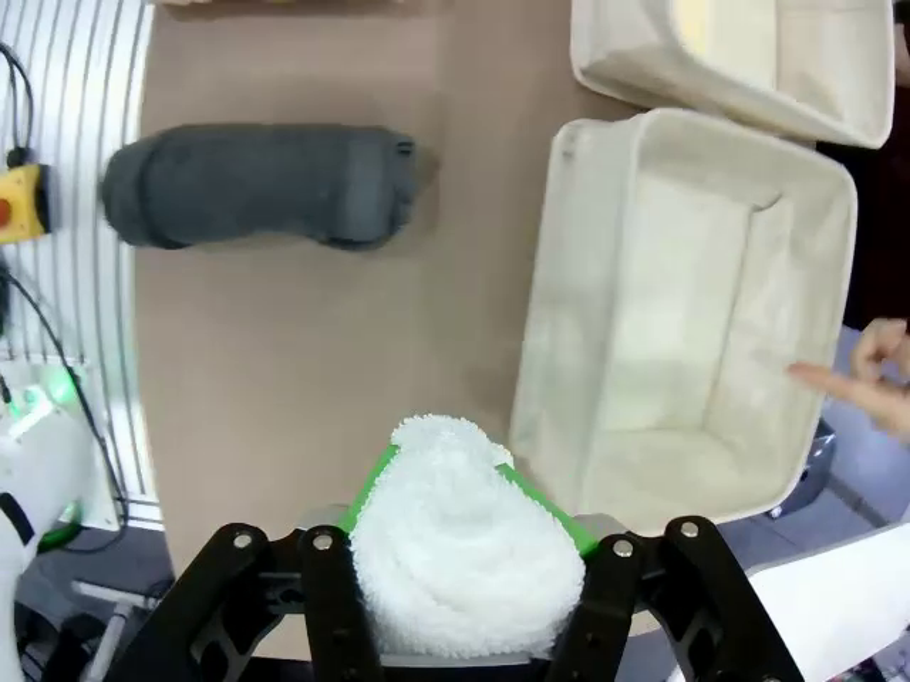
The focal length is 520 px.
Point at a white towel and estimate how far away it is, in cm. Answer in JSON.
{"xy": [469, 571], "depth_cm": 9.3}
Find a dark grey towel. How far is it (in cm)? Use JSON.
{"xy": [191, 185], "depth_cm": 26.6}
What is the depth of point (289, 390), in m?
0.39
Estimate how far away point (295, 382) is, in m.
0.39
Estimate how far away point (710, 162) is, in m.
0.34
